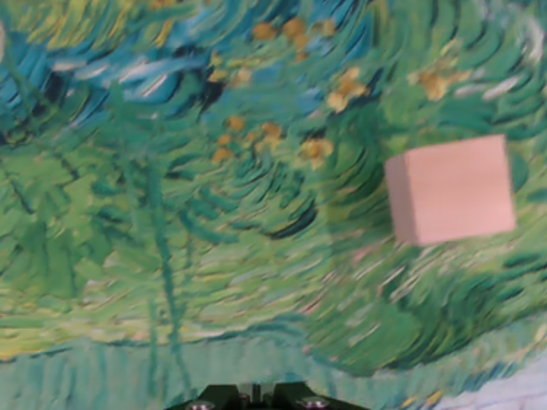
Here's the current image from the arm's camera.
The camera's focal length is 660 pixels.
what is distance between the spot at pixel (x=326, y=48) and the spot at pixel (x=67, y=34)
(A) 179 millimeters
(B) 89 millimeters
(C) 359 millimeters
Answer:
A
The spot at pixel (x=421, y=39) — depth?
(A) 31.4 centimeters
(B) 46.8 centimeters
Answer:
B
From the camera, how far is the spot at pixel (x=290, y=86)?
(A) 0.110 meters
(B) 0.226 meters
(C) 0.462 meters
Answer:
C
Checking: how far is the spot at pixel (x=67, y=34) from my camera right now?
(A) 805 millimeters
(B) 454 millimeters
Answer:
B
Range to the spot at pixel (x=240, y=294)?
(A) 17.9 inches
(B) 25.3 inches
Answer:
A
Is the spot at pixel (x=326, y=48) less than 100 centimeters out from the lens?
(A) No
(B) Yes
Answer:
B
